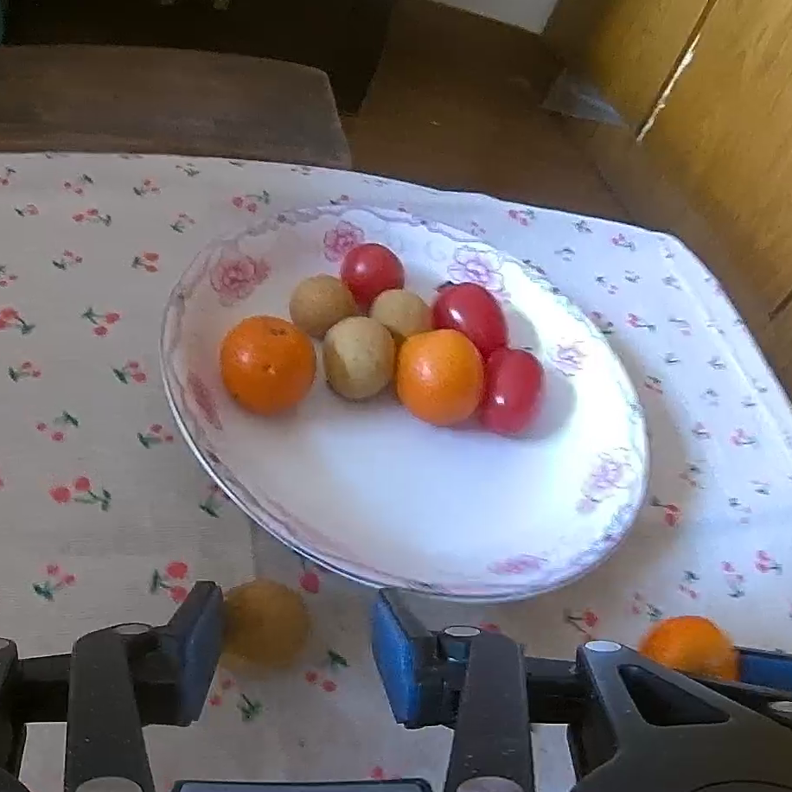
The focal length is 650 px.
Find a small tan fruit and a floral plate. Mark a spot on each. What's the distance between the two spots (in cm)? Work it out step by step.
Small tan fruit: at (360, 350), depth ≈ 23.0 cm
Floral plate: at (389, 498), depth ≈ 22.5 cm
Difference across the image ≈ 5.4 cm
Depth difference = 23.0 - 22.5 = 0.5 cm
Distance = √(difference across the image² + depth difference²) = √(5.4² + 0.5²) = 5.4 cm
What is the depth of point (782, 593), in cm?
24.3
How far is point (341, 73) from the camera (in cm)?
83.9
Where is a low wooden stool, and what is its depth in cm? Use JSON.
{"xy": [28, 97], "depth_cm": 34.1}
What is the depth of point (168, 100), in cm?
36.2
